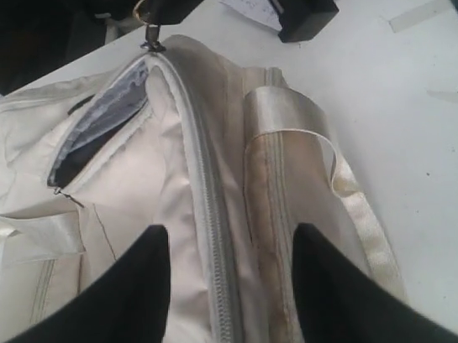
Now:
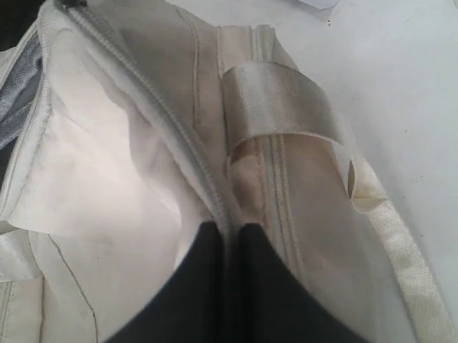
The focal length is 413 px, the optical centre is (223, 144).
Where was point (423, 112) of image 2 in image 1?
[367, 107]
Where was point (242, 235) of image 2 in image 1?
on the gripper
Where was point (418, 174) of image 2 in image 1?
[364, 151]
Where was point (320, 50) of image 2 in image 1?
[294, 66]
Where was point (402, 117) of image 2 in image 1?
[353, 112]
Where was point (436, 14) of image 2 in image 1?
[378, 36]
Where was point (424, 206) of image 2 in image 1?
[368, 173]
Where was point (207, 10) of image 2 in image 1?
[205, 40]
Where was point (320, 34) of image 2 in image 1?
[294, 55]
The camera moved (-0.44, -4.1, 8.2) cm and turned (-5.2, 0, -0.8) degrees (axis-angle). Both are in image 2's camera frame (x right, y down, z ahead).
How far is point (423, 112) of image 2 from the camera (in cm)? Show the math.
In image 1: (367, 107)
Lens distortion: small
Corrected for the turn = (367, 107) rotated by (5.2, 0, 0.8) degrees = (370, 71)
Parallax in x = 370 - 423 = -53 px
Pixels from centre = 370 - 223 = 147 px
Depth = (focal length * move right - pixels from centre * move ahead) / parallax = (413 * (-0.44) - 147 * 8.2) / (-53) = (-181.72 - 1205.4) / (-53) = -1387.12 / (-53) = 26.2 cm
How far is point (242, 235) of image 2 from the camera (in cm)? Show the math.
In image 1: it moves with the camera, so can't triangulate
Estimated depth: about 10.6 cm
